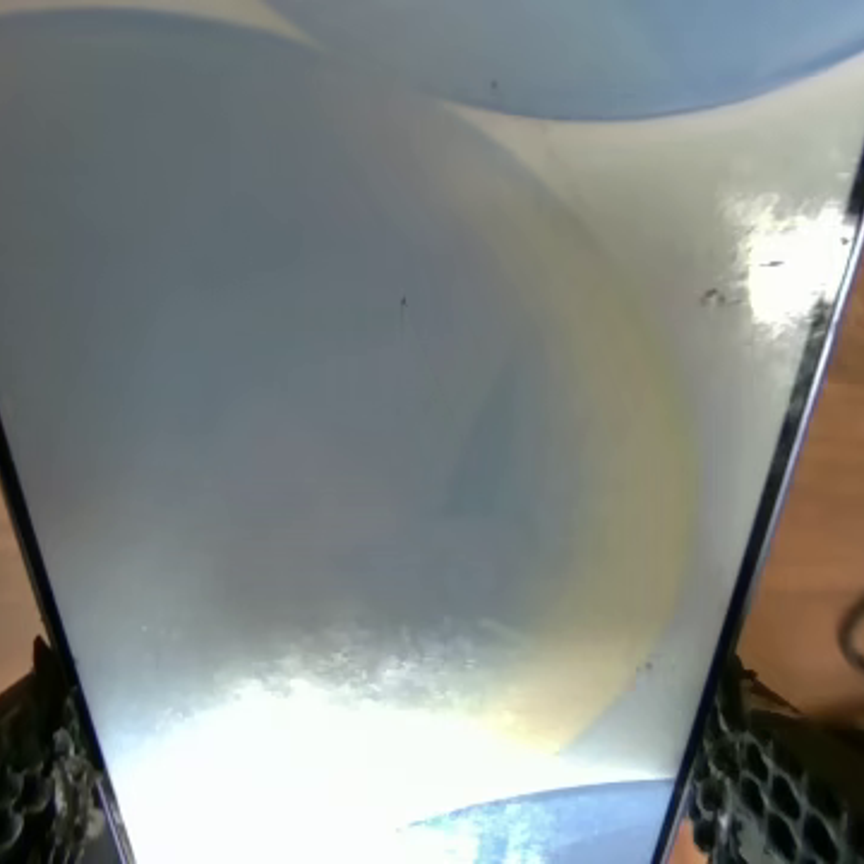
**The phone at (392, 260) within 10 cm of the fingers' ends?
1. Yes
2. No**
1.

